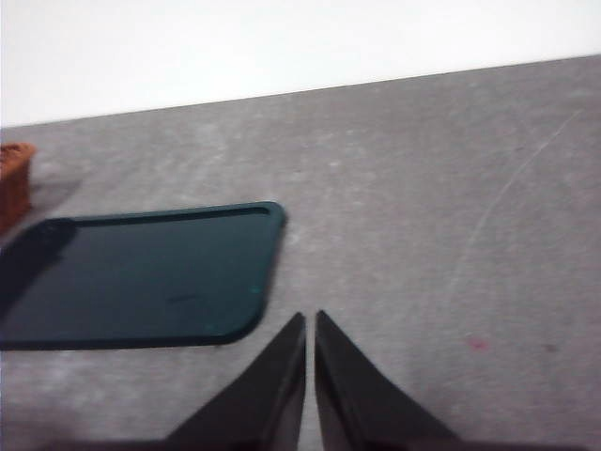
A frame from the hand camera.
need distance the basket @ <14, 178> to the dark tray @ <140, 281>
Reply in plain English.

The real-world distance between the basket @ <14, 178> and the dark tray @ <140, 281> is approximately 221 mm.

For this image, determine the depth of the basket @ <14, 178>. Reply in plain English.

From the viewpoint of this photo, the basket @ <14, 178> is 443 mm away.

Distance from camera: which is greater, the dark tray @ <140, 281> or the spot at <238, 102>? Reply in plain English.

Between the dark tray @ <140, 281> and the spot at <238, 102>, the one lying at greater depth is the spot at <238, 102>.

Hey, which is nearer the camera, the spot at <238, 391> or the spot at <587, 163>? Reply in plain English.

The spot at <238, 391> and the spot at <587, 163> differ in depth, and the closer of them is the spot at <238, 391>.

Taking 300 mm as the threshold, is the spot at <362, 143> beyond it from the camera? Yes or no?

yes

